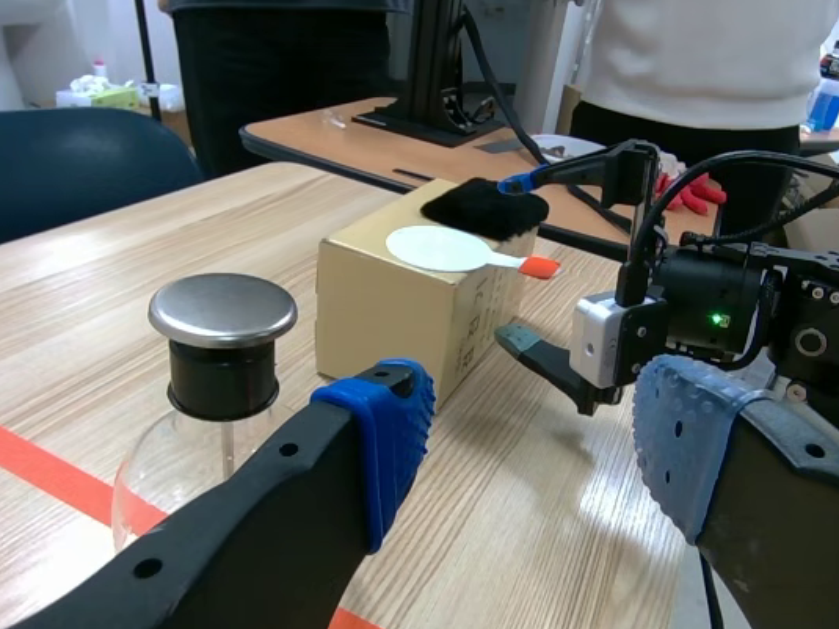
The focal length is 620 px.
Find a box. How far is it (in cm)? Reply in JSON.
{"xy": [383, 308], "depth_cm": 39.3}
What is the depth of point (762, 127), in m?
0.998
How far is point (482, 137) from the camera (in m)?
1.065
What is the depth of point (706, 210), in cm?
92.1
